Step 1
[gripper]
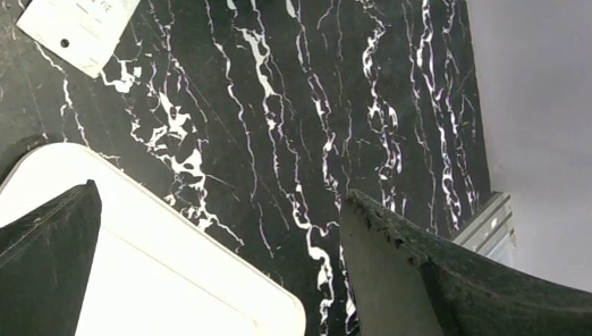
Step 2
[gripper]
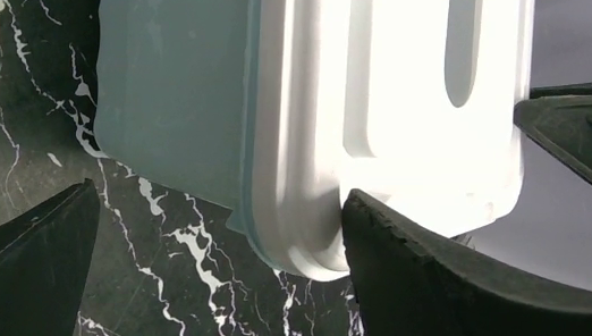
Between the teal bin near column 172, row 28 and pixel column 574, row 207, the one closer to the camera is the teal bin near column 172, row 28.
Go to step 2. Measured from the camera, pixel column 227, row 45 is 159 mm away.
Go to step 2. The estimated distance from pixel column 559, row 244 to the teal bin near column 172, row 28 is 648 mm.
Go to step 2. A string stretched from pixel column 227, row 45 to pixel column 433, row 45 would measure 89 mm.
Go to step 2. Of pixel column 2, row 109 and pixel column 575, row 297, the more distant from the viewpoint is pixel column 2, row 109.
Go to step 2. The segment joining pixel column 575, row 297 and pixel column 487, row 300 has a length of 13 mm.
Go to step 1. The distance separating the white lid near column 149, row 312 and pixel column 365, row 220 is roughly 269 mm.
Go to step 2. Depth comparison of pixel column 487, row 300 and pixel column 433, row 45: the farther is pixel column 433, row 45.
